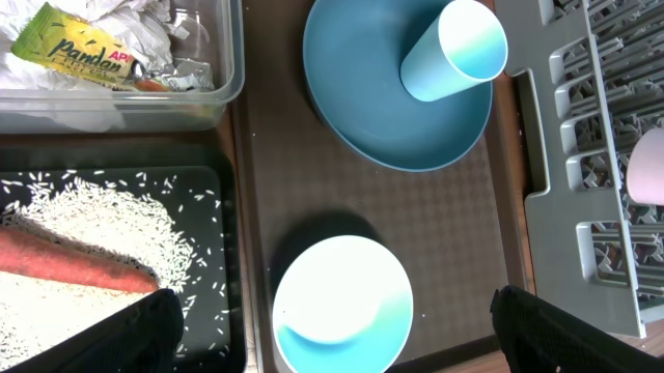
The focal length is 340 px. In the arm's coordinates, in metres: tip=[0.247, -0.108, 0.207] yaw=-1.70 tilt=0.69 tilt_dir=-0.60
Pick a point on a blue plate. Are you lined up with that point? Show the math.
Blue plate: pixel (413, 135)
Going straight down, the gripper lands at: (247, 260)
Gap right in the picture ≈ 0.166 m
Gap up in the picture ≈ 0.129 m
Picture right, in the arm's axes = (cos(yaw), sin(yaw)) = (cos(-1.70), sin(-1.70)) = (-0.129, -0.992)
Picture up, in the arm's axes = (-sin(yaw), cos(yaw)) = (0.992, -0.129)
Move = gap right × picture right + gap up × picture up = 0.166 × (-0.129, -0.992) + 0.129 × (0.992, -0.129) = (0.107, -0.181) m
Goal = tip + move = (0.247, -0.108) + (0.107, -0.181) = (0.354, -0.289) m
Length of the move = √(0.107² + (-0.181)²) = 0.210 m
Lined up (within 0.02 m)? 0.210 ≥ 0.02, so no
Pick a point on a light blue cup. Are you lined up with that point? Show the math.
Light blue cup: pixel (458, 34)
Going straight down, the gripper lands at: (247, 260)
Gap right in the picture ≈ 0.183 m
Gap up in the picture ≈ 0.216 m
Picture right, in the arm's axes = (cos(yaw), sin(yaw)) = (cos(-1.70), sin(-1.70)) = (-0.129, -0.992)
Picture up, in the arm's axes = (-sin(yaw), cos(yaw)) = (0.992, -0.129)
Move = gap right × picture right + gap up × picture up = 0.183 × (-0.129, -0.992) + 0.216 × (0.992, -0.129) = (0.191, -0.209) m
Goal = tip + move = (0.247, -0.108) + (0.191, -0.209) = (0.438, -0.317) m
Length of the move = √(0.191² + (-0.209)²) = 0.283 m
Lined up (within 0.02 m)? 0.283 ≥ 0.02, so no
